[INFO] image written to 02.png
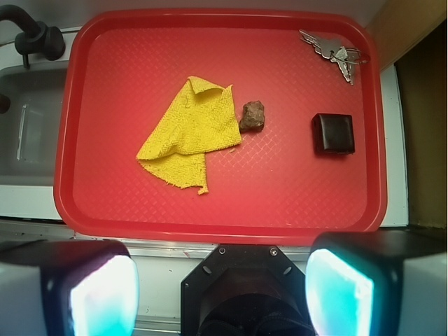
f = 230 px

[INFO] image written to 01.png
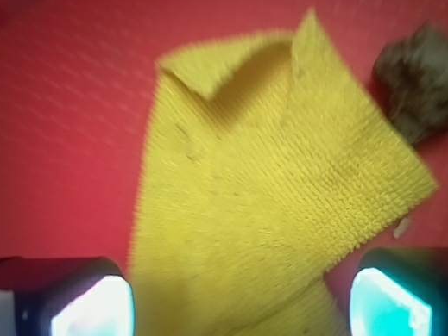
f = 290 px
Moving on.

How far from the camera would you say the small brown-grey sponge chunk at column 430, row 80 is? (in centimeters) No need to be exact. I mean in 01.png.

Approximately 8 centimetres.

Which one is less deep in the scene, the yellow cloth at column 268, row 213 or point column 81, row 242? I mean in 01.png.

The yellow cloth at column 268, row 213.

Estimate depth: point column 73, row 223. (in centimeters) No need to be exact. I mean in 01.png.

Approximately 13 centimetres.

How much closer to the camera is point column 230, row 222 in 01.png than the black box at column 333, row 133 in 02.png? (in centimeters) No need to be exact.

17 centimetres.

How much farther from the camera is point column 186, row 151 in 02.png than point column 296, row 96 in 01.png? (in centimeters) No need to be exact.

19 centimetres.

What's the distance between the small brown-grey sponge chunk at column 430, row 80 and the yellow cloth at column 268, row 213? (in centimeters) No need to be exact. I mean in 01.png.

Approximately 7 centimetres.

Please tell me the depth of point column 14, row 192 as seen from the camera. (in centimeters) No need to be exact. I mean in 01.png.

Approximately 14 centimetres.

